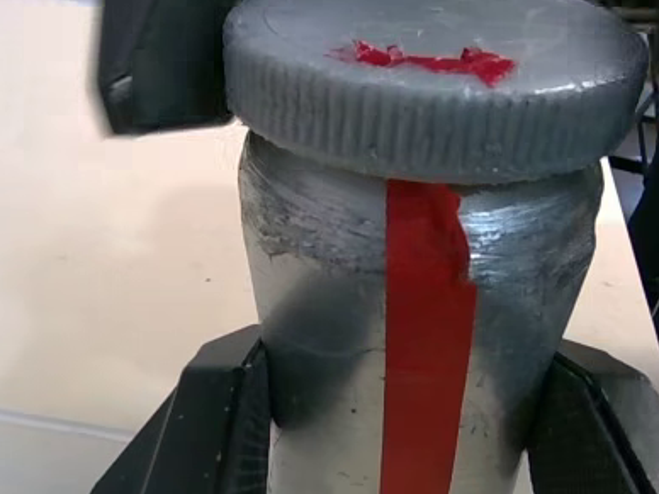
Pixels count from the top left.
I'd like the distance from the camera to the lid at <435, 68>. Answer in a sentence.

The lid at <435, 68> lies at roughly 6 centimeters from the camera.

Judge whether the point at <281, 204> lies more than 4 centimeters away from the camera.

yes

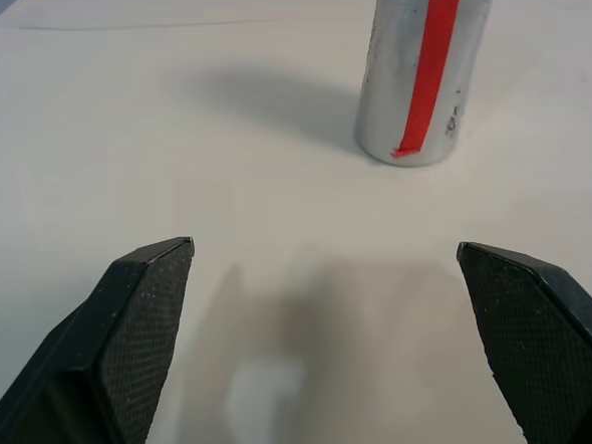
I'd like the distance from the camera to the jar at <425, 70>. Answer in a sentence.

The jar at <425, 70> lies at roughly 15 centimeters from the camera.

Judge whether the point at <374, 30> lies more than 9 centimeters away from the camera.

yes

